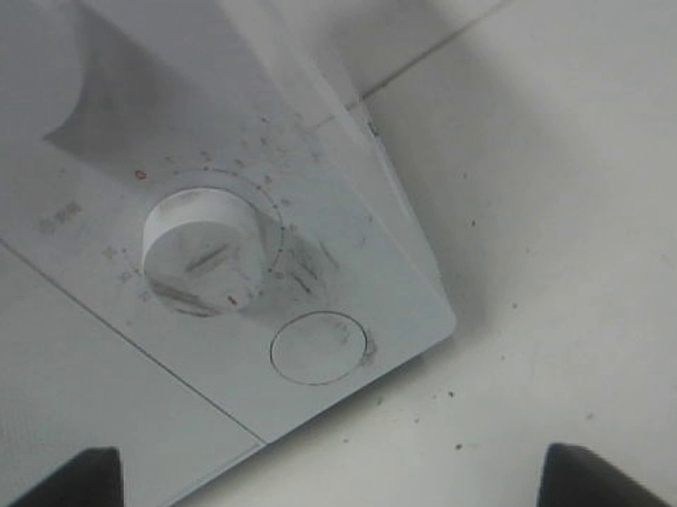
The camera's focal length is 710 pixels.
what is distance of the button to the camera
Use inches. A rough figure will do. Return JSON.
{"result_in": 10}
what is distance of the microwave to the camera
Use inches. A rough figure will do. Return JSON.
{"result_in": 10}
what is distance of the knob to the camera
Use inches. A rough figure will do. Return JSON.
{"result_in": 8}
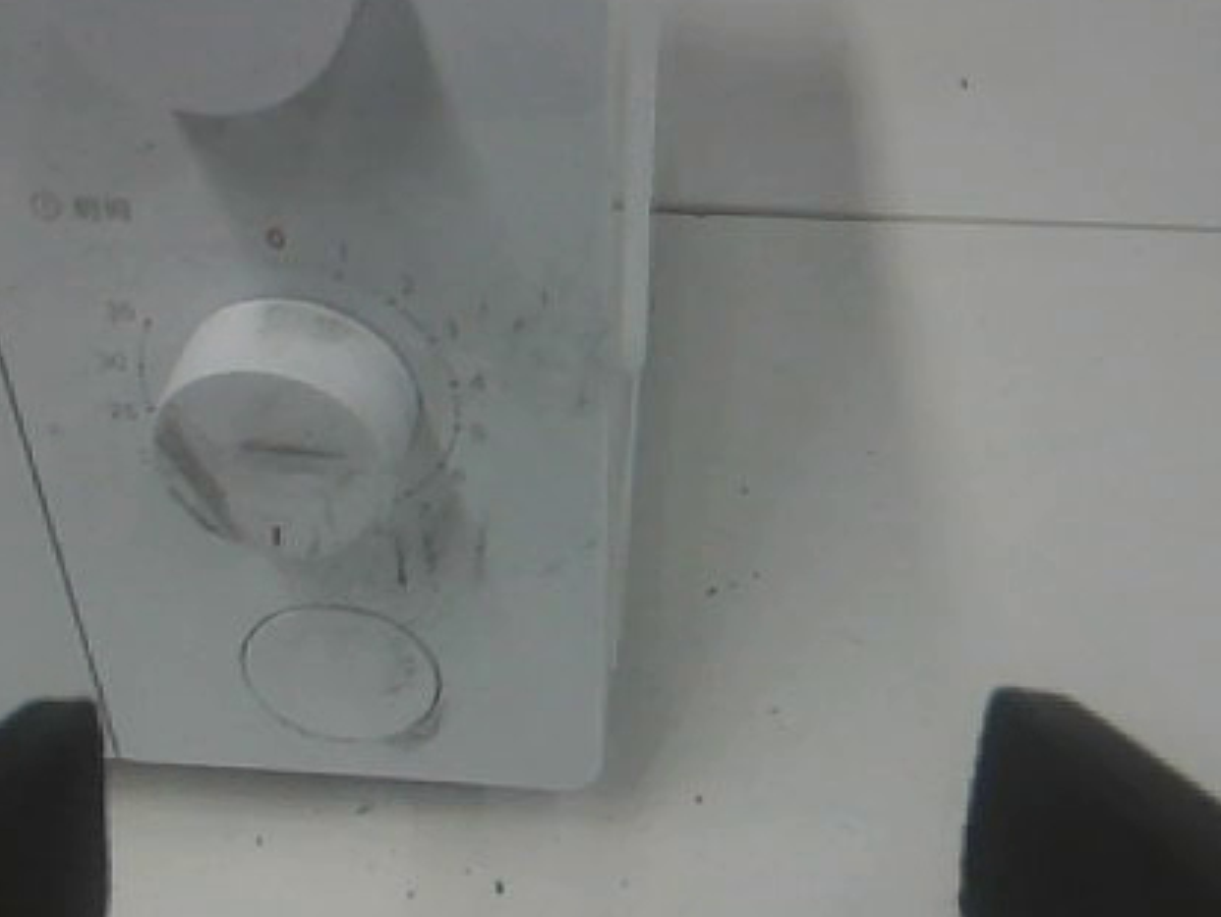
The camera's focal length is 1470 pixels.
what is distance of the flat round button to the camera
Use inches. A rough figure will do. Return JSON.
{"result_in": 10}
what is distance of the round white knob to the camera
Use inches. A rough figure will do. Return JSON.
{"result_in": 8}
